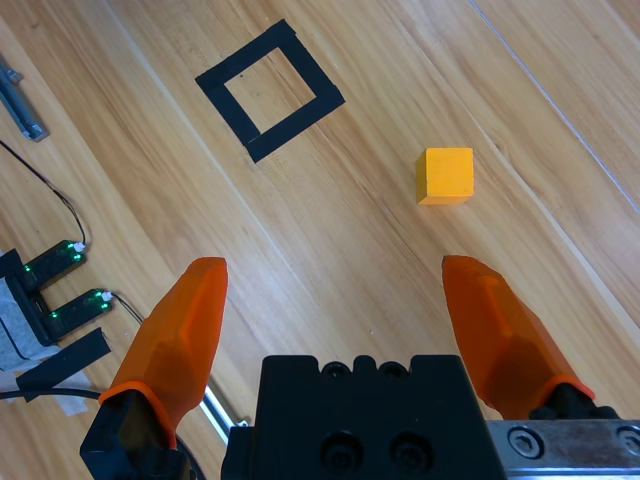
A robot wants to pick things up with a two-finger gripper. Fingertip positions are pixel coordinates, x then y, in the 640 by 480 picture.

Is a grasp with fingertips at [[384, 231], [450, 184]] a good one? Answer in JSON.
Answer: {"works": false, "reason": "finger_hits_object"}

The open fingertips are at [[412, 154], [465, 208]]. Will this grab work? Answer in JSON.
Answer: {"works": true}

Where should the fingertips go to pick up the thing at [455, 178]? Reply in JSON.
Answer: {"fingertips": [[394, 179], [482, 182]]}

